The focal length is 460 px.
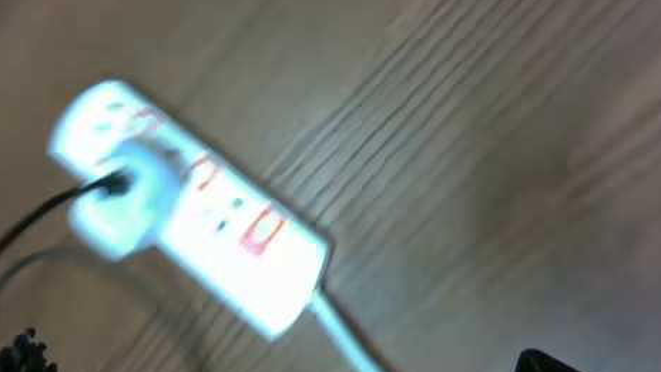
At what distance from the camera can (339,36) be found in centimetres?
29.8

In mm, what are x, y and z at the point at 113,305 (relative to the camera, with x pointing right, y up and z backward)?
(-162, -89, -329)

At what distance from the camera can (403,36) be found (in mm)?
290

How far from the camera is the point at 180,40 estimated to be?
319 millimetres

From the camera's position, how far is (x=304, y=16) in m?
0.302

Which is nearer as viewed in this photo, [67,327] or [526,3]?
[526,3]

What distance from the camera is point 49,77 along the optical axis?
34.0cm

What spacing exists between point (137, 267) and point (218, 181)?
0.099 meters

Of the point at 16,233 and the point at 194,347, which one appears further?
the point at 16,233

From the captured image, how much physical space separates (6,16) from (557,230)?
42.3 cm

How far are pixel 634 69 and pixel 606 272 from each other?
0.369 feet

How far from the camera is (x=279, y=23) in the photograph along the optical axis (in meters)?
0.305

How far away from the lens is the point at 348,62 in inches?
11.69

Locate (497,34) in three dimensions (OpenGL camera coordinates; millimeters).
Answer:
(96, 87, -279)

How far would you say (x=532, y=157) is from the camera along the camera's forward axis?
0.277 m

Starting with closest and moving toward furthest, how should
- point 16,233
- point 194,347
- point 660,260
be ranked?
1. point 660,260
2. point 194,347
3. point 16,233

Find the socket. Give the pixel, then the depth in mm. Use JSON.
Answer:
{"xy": [224, 234], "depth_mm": 289}
